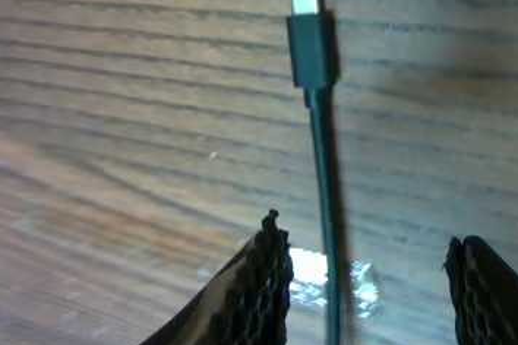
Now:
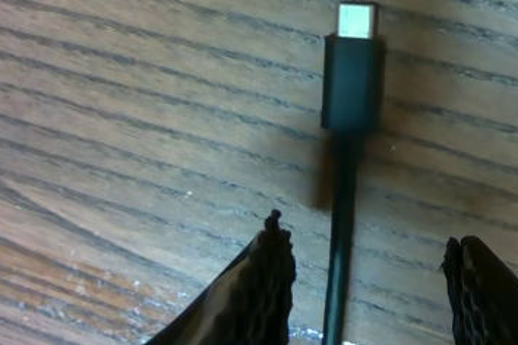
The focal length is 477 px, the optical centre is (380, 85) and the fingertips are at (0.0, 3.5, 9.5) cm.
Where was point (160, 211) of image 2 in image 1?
[196, 170]
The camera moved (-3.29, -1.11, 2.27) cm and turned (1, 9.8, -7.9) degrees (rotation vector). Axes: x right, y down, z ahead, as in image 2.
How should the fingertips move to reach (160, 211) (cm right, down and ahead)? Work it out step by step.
Match in image 1: (196, 170)
Lens distortion: small
With the camera's turn undone = (196, 170) rotated by (-1, -9.8, 7.9) degrees = (82, 152)
Parallax in x = 82 - 160 = -78 px
Pixels from centre = 82 - 380 = -298 px
Depth = (focal length * move right - pixels from centre * move ahead) / parallax = (477 * (-3.29) - (-298) * 2.27) / (-78) = (-1569.33 - (-676.46)) / (-78) = -892.87 / (-78) = 11.4 cm
Right of the camera = (x - centre x) * depth / focal length = (160 - 380) * 11.4 / 477 = -5.3 cm
Down from the camera = (y - centre y) * depth / focal length = (211 - 85) * 11.4 / 477 = 3.0 cm
From the fingertips = (right, down, depth) - fingertips = (-5.3, 3.0, 11.4) - (0.0, 3.5, 9.5) = (-5.3, -0.5, 1.9) cm
Would the fingertips close on that exact spot? no
